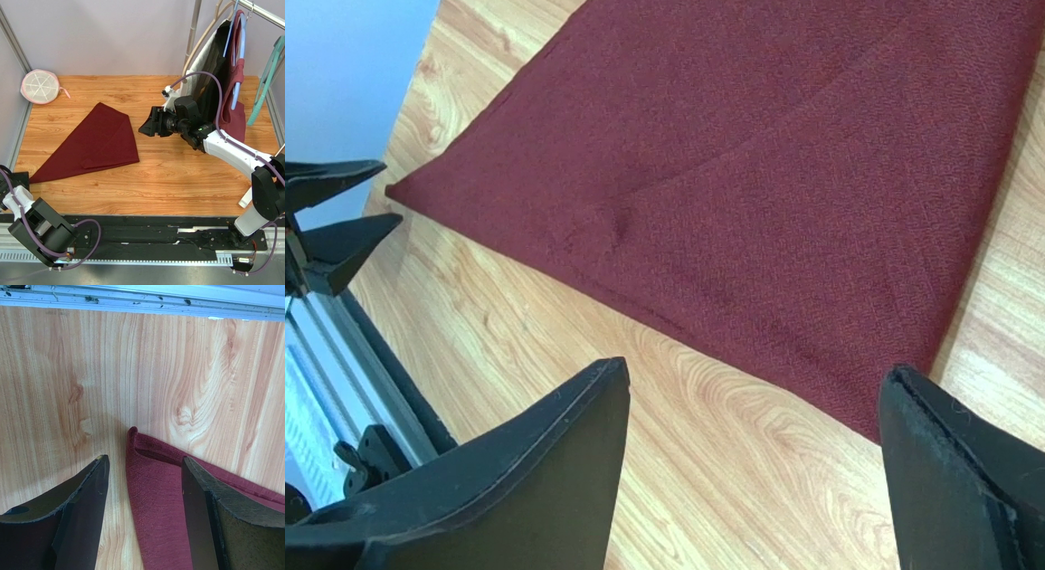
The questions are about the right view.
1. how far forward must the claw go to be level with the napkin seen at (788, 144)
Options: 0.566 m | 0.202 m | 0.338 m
0.202 m
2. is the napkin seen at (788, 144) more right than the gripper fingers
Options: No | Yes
Yes
